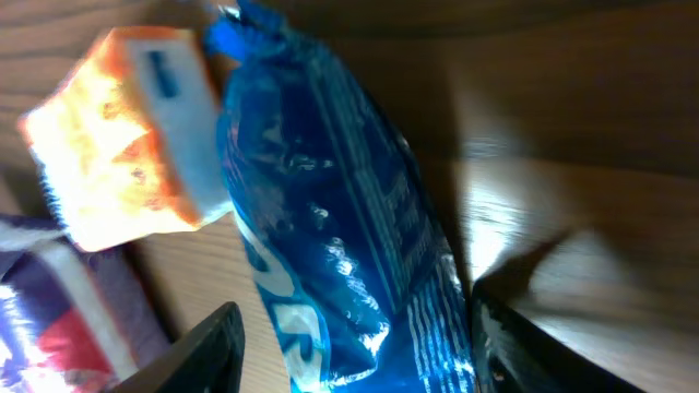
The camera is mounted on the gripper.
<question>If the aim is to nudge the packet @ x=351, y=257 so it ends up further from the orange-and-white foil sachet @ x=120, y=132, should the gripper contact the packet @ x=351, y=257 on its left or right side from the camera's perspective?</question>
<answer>left</answer>
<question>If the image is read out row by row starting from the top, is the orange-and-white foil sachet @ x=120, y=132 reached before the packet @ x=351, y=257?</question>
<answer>yes</answer>
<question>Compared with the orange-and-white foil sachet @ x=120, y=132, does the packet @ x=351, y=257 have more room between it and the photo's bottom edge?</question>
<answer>no</answer>
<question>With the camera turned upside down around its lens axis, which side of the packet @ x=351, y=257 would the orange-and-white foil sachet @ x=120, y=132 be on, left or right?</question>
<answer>right</answer>
